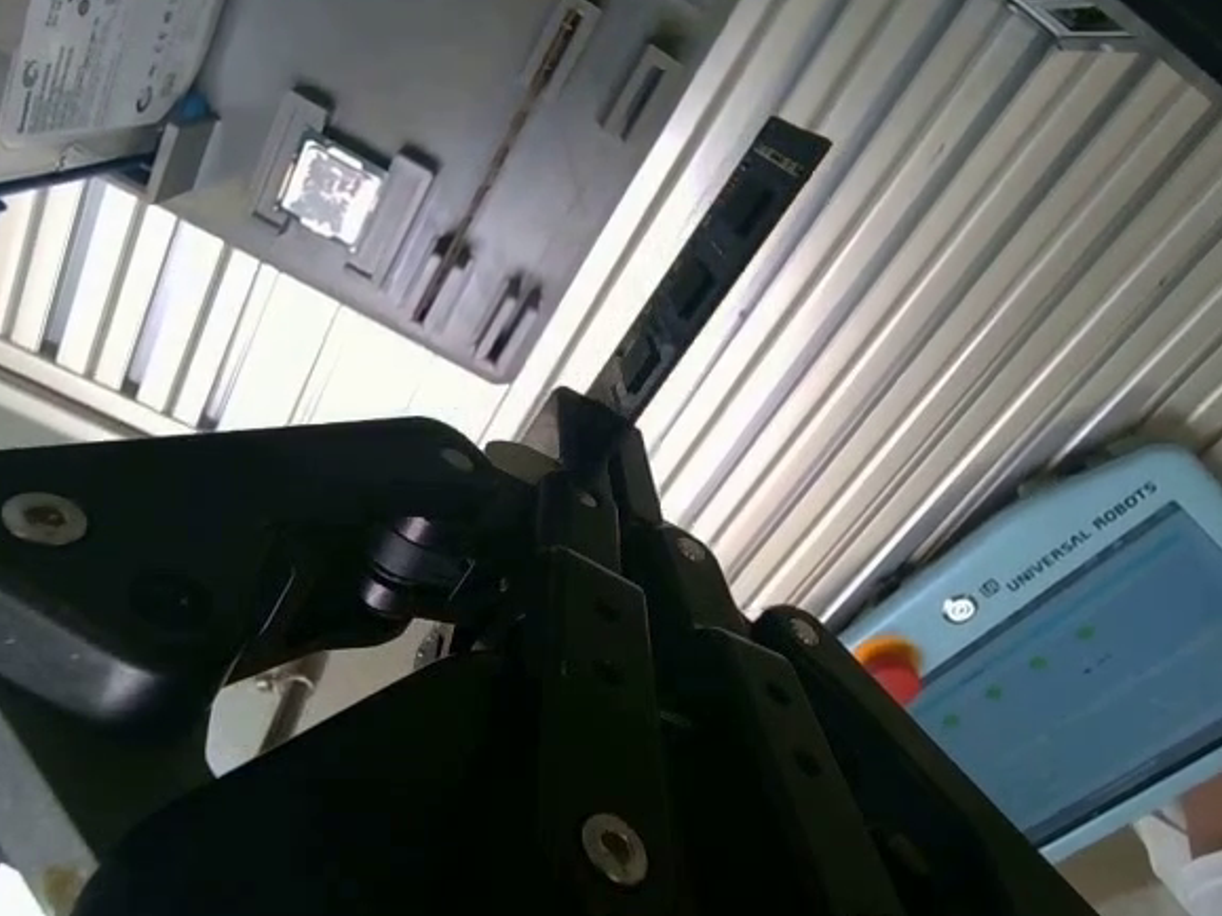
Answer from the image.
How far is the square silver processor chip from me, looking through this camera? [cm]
34.0 cm
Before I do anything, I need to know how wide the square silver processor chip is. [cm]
3.7 cm
